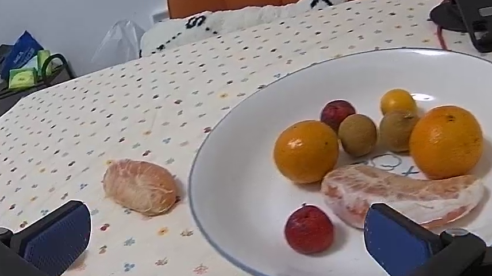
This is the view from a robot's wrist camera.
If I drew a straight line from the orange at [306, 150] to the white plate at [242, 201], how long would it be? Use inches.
1.9

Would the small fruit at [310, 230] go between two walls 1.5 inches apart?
yes

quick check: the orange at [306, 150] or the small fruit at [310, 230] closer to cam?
small fruit

